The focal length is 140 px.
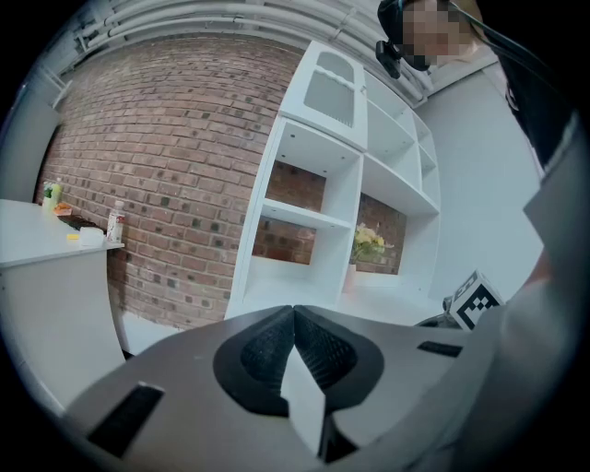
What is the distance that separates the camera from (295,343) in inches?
3.82

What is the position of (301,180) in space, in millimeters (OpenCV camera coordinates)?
(38, -263, 656)

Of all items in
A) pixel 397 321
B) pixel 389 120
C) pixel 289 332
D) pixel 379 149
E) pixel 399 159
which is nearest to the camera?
pixel 289 332

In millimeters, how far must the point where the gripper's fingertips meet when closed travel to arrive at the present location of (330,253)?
359

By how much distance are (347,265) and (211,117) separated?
882 mm

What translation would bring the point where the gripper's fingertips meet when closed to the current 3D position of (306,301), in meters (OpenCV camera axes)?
(0.026, 0.135, 0.249)

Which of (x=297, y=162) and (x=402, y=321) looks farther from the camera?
(x=297, y=162)

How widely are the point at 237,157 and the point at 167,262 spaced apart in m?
0.571

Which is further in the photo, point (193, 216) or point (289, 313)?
point (193, 216)

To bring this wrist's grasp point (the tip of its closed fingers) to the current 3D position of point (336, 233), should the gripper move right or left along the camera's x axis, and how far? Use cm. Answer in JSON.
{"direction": "right", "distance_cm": 13.0}

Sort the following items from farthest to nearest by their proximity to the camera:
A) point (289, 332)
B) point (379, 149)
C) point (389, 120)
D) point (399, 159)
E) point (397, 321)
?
point (379, 149) → point (399, 159) → point (389, 120) → point (397, 321) → point (289, 332)

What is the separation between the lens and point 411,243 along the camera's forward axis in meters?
0.755

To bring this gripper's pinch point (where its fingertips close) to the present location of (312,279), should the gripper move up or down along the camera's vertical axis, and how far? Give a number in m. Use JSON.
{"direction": "down", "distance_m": 0.129}

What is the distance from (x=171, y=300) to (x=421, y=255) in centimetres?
138.3

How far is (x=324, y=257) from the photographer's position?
48.2 cm

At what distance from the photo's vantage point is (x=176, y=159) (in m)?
0.475

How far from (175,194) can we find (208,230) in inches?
8.99

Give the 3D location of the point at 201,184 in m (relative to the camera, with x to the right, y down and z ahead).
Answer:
(-0.404, -0.213, 0.522)

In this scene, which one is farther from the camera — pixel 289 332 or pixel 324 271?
pixel 324 271

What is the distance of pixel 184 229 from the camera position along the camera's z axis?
50.7 centimetres

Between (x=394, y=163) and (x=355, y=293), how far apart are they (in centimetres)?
75.1

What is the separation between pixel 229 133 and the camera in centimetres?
54.3

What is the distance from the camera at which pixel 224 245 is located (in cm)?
56.4

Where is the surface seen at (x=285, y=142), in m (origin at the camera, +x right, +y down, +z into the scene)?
(-0.029, -0.300, 0.407)

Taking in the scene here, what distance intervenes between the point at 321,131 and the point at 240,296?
49.0 centimetres

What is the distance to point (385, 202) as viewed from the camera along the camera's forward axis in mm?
719

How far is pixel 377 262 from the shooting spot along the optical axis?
841 mm
